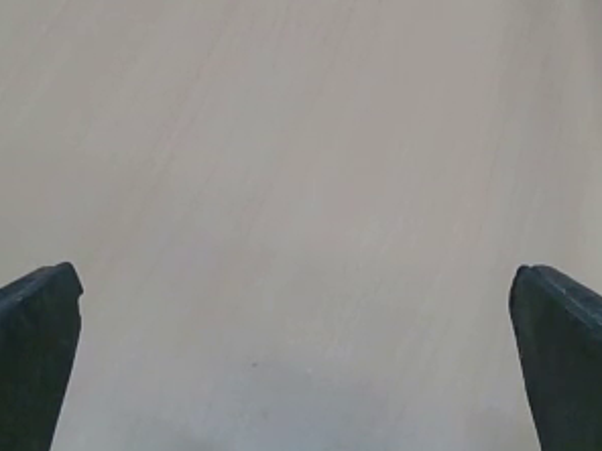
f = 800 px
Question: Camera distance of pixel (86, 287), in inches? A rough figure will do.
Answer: approx. 9 in

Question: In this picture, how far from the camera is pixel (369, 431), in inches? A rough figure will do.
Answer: approx. 8 in

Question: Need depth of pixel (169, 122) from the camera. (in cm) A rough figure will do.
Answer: approx. 26 cm

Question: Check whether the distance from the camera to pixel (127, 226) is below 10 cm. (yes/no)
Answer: no

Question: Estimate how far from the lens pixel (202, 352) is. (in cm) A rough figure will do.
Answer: approx. 22 cm

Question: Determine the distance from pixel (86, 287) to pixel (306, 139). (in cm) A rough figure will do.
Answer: approx. 8 cm

